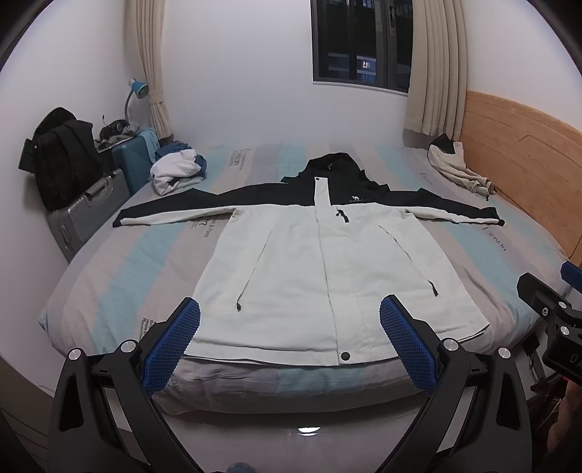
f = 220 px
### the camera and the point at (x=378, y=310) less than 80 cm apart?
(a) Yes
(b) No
(a)

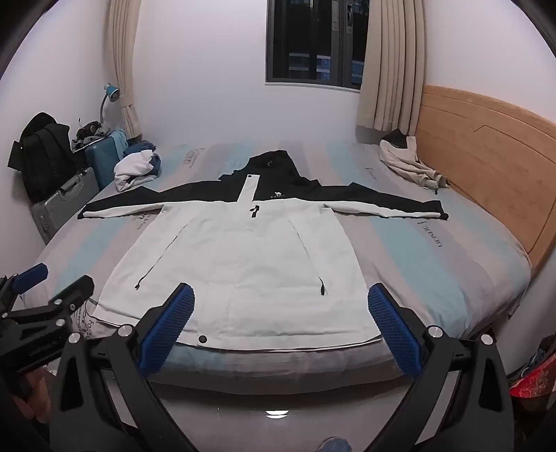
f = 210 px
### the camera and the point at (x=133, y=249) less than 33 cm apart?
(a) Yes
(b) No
(b)

